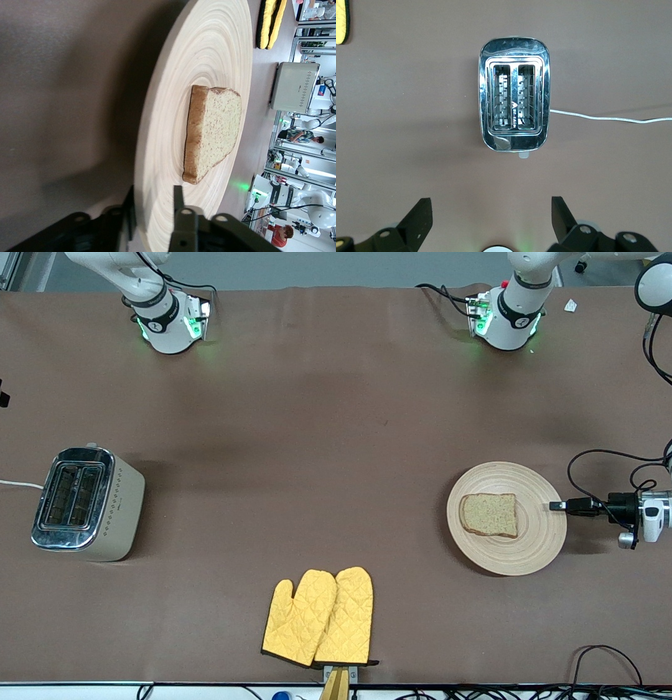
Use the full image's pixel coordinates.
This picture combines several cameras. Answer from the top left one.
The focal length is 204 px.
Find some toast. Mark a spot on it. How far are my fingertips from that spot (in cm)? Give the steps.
Where the fingertips would meet: at (156, 205), depth ≈ 16.4 cm
Toast: at (215, 131), depth ≈ 27.3 cm
Ahead = object depth − fingertip depth = 27.3 − 16.4 = 10.9 cm
Right of the fingertips ≈ 7.2 cm
Down from the fingertips ≈ -5.8 cm
Distance = √(ahead² + right² + down²) = √(10.9² + 7.2² + (-5.8)²) = 14.3 cm
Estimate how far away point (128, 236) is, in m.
0.12
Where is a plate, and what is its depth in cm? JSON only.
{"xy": [210, 52], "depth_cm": 22.7}
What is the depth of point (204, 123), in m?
0.23
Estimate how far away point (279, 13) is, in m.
0.55
